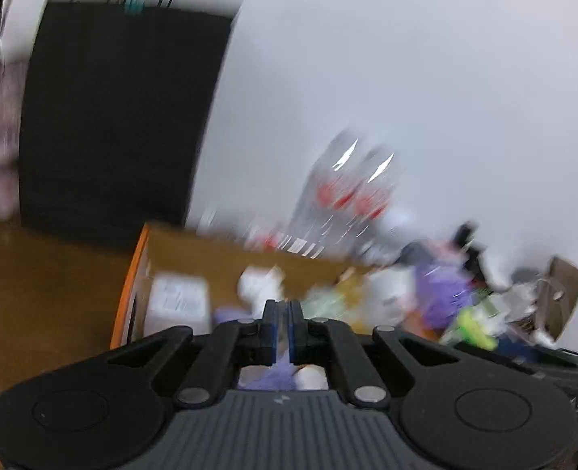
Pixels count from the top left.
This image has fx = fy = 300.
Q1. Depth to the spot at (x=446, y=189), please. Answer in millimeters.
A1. It's 546 mm away.

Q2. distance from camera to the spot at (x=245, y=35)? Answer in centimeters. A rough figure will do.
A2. Close to 35 cm.

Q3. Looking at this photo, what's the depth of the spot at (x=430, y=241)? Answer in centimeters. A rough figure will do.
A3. I'd say 57 cm.

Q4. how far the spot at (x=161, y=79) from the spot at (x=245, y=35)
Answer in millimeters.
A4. Close to 156 mm.

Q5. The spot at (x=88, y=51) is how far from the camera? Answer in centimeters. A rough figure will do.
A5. It's 23 cm away.

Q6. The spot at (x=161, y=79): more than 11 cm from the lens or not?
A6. yes

